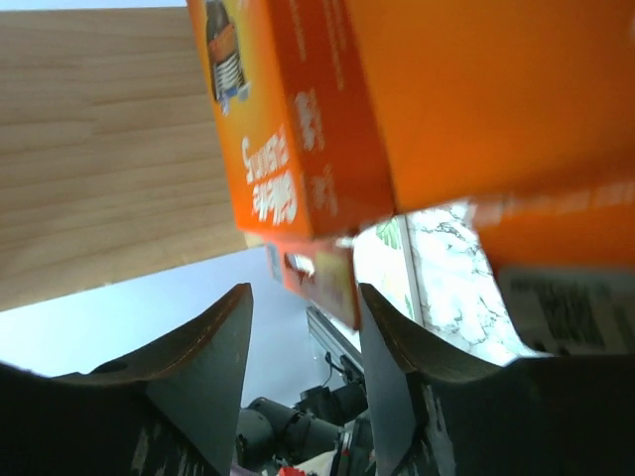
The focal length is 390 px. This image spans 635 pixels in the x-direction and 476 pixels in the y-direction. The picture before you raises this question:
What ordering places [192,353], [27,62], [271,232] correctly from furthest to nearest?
[27,62] > [271,232] > [192,353]

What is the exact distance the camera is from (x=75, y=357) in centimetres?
77.1

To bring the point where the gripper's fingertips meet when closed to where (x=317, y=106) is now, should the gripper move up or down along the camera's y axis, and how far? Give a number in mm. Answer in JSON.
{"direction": "up", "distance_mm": 52}

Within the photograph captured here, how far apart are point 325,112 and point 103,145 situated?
0.874ft

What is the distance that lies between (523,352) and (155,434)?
14.61 inches

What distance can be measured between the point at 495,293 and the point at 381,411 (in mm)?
315

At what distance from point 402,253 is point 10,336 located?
72.9cm

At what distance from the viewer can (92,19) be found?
0.937 ft

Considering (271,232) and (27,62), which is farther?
(27,62)

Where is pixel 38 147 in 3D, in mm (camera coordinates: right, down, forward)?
(-205, -68, 280)

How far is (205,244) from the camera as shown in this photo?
12.22 inches

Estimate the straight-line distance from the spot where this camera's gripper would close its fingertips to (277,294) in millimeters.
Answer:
798

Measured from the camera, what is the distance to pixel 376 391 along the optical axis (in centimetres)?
10.8

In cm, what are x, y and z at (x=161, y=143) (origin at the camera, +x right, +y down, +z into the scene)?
(-12.7, -7.7, 31.0)

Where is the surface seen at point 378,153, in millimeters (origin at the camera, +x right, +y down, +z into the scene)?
(14, -22, 97)

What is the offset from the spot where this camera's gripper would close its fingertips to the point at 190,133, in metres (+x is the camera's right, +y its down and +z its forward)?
(-0.099, -0.106, 0.165)

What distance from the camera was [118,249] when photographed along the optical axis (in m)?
0.298

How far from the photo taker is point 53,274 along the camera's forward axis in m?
0.284

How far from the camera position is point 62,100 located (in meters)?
0.283

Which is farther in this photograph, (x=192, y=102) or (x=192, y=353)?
(x=192, y=102)

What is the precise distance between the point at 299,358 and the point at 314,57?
38.66 inches

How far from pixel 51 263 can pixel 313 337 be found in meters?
0.771

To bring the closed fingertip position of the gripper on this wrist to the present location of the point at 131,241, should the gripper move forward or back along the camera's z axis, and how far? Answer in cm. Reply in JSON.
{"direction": "forward", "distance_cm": 15.2}

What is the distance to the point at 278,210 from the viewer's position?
0.389 feet

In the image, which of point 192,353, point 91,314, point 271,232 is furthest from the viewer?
point 91,314

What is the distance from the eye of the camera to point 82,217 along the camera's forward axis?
294 mm

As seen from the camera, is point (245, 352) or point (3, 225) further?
point (3, 225)
